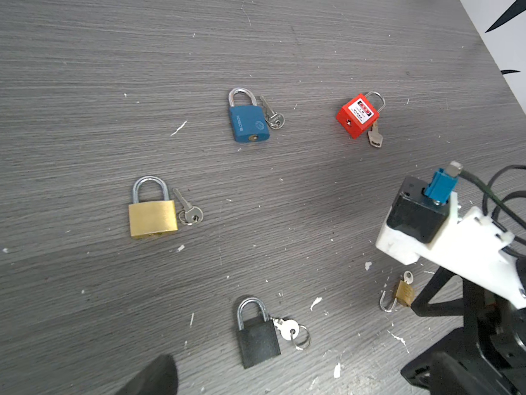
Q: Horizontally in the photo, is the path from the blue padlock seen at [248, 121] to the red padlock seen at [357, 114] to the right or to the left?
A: Right
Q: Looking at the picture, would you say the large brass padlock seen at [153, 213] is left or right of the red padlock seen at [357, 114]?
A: Left
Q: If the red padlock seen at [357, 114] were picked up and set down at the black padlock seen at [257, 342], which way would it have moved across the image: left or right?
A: Left
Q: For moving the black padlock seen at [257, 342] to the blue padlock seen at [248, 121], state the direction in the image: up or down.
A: Up
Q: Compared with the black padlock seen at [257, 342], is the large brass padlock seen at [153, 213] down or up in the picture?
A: Up
